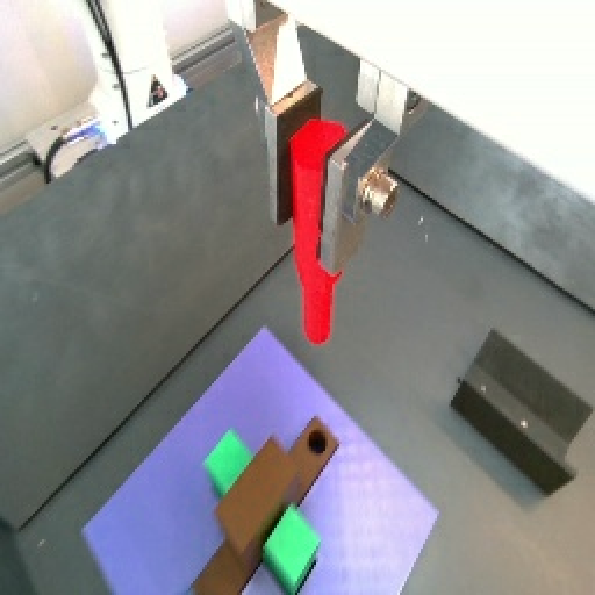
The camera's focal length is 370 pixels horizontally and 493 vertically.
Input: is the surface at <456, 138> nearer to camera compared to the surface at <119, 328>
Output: no
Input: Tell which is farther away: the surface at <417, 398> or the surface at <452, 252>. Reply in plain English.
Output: The surface at <452, 252> is the more distant one.
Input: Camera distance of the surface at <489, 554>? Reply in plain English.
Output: 36.4 cm or so.
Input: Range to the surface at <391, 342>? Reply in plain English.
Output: Approximately 48.1 cm.
